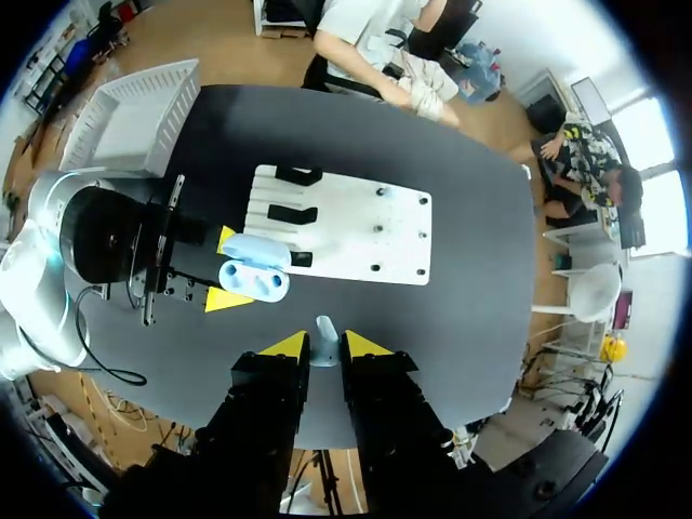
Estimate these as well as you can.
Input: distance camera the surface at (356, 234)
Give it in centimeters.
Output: 34.4cm
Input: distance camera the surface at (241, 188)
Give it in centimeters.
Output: 32.9cm
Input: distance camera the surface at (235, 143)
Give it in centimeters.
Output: 33.3cm
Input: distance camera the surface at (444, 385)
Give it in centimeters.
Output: 35.5cm
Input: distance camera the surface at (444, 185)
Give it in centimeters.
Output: 38.7cm
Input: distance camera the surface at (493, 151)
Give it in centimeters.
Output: 42.9cm
